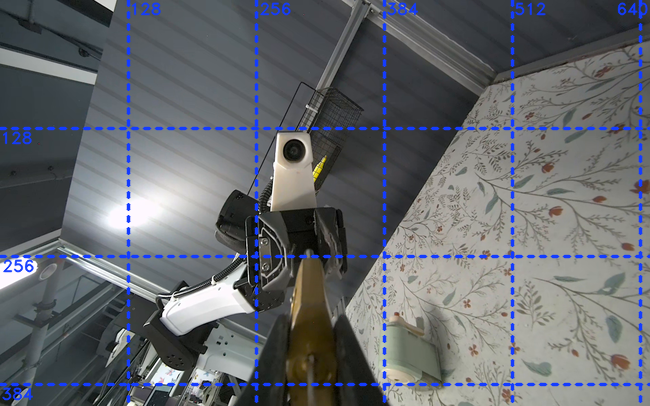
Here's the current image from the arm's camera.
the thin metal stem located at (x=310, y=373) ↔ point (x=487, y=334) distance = 37 centimeters
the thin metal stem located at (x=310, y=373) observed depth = 6 centimeters
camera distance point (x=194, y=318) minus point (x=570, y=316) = 14 centimeters
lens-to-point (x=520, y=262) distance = 32 centimeters
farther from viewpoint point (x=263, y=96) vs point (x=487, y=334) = Point (x=263, y=96)
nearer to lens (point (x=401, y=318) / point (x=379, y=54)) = Point (x=401, y=318)
